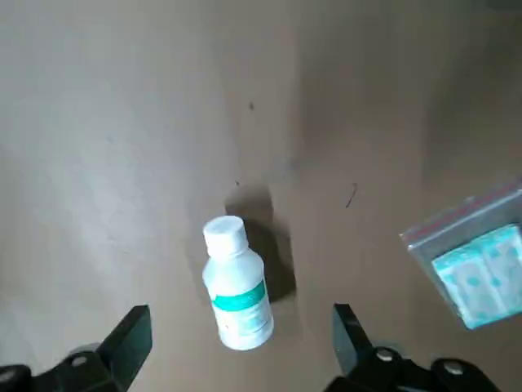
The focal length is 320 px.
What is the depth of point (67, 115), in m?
0.22
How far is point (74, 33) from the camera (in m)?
0.20
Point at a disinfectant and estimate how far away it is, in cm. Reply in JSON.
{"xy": [234, 284], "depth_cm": 22.3}
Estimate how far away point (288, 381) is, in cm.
32.3
